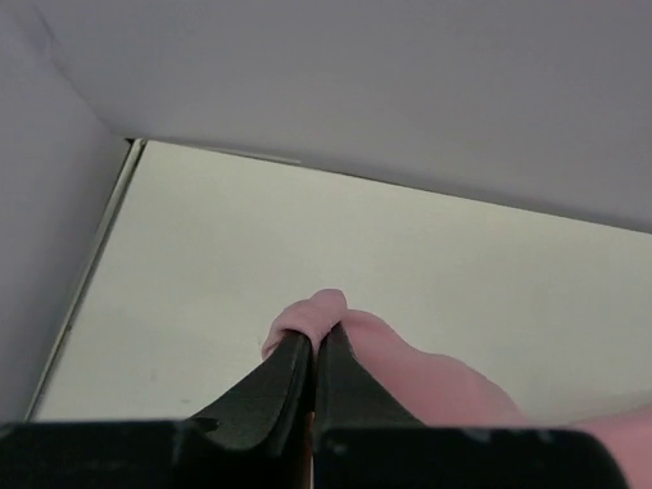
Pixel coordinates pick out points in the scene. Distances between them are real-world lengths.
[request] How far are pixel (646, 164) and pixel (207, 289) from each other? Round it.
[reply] 40 centimetres
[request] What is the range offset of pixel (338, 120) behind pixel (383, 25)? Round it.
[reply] 11 centimetres
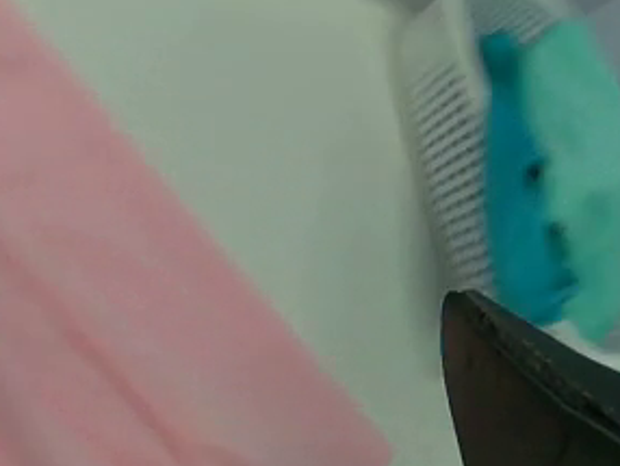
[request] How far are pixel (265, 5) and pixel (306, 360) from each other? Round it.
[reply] 28 centimetres
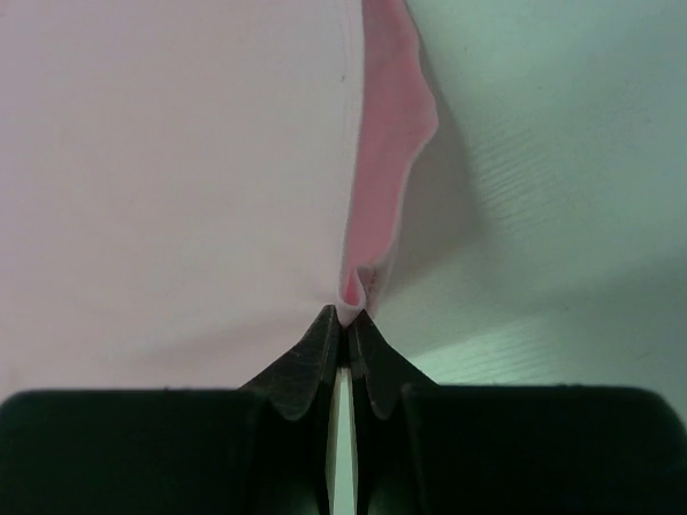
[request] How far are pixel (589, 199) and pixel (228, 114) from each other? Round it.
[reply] 22 centimetres
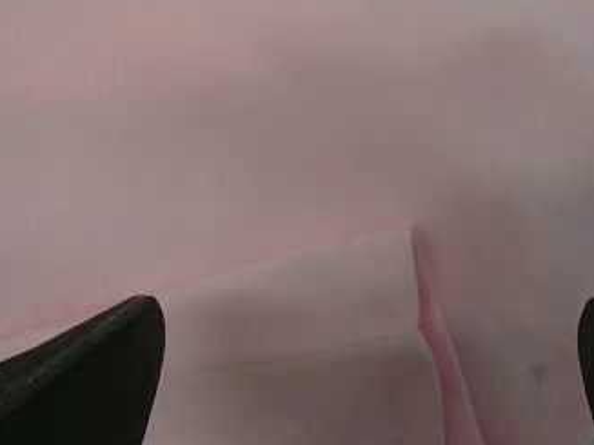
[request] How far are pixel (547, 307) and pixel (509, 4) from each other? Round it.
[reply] 8 centimetres
